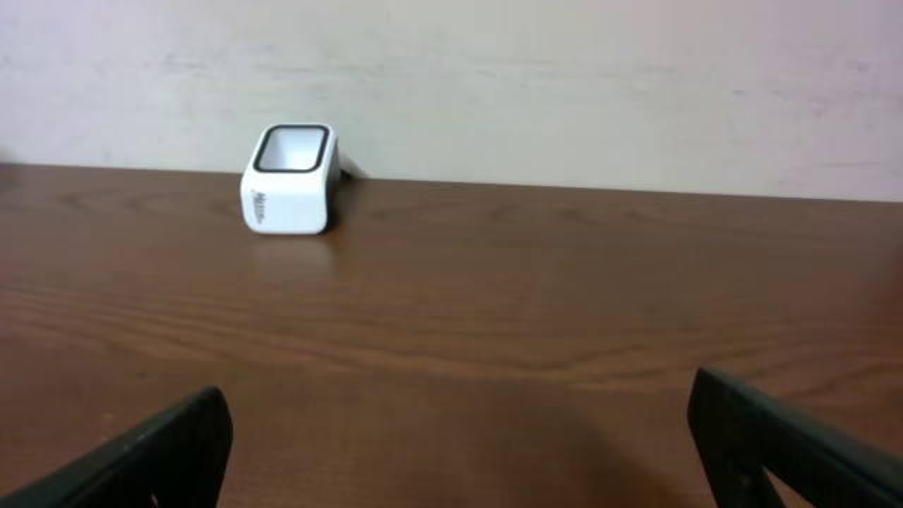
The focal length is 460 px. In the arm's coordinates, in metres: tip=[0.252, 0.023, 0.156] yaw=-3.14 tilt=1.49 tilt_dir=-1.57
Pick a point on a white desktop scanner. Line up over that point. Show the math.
White desktop scanner: at (289, 178)
Spot straight below the gripper: below the picture
Error right in the picture ≈ -0.162 m
Error up in the picture ≈ 0.374 m
Picture right, in the arm's axes = (cos(yaw), sin(yaw)) = (cos(-3.14), sin(-3.14)) = (-1.000, -0.002)
Picture up, in the arm's axes = (-sin(yaw), cos(yaw)) = (0.002, -1.000)
Move = error right · picture right + error up · picture up = -0.162 · (-1.000, -0.002) + 0.374 · (0.002, -1.000) = (0.163, -0.374) m
Target = tip + move = (0.252, 0.023) + (0.163, -0.374) = (0.415, -0.351) m
Length of the move = √(0.163² + (-0.374)²) = 0.408 m
Lined up before the move (within 0.02 m)? 0.408 ≥ 0.02, so no
